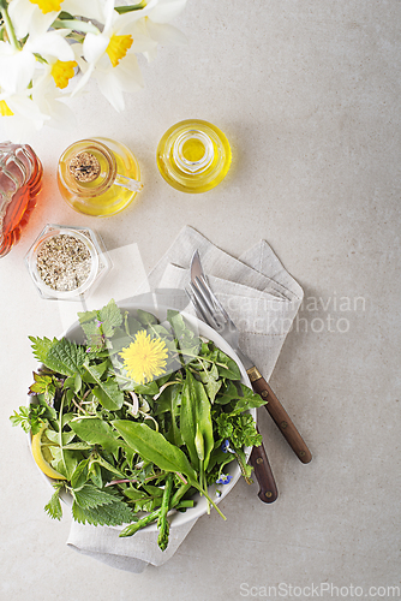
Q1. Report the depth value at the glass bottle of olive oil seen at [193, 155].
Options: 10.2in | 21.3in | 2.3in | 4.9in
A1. 21.3in

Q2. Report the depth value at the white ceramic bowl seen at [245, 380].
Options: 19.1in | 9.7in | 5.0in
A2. 19.1in

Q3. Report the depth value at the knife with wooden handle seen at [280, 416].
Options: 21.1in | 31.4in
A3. 21.1in

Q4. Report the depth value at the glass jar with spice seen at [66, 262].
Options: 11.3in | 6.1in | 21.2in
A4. 21.2in

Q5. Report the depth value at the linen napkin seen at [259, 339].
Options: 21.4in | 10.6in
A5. 21.4in

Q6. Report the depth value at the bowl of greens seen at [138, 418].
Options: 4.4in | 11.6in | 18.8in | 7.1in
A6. 18.8in

